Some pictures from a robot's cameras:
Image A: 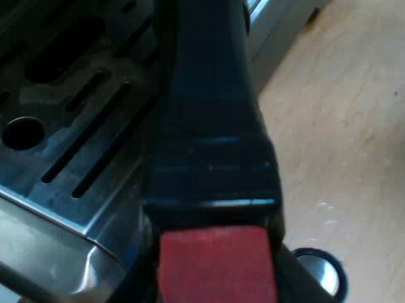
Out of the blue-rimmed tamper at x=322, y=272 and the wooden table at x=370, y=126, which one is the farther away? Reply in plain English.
The wooden table lies farther out.

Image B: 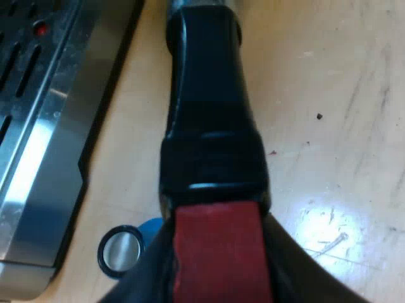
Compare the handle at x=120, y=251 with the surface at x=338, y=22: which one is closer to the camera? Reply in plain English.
Looks like the handle at x=120, y=251.

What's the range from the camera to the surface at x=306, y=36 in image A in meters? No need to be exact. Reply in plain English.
0.36 m.

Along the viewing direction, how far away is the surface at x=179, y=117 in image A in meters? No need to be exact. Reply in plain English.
Depth: 0.11 m.

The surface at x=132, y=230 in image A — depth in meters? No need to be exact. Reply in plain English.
0.20 m.

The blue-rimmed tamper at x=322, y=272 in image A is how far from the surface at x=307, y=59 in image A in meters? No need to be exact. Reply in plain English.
I get 0.20 m.

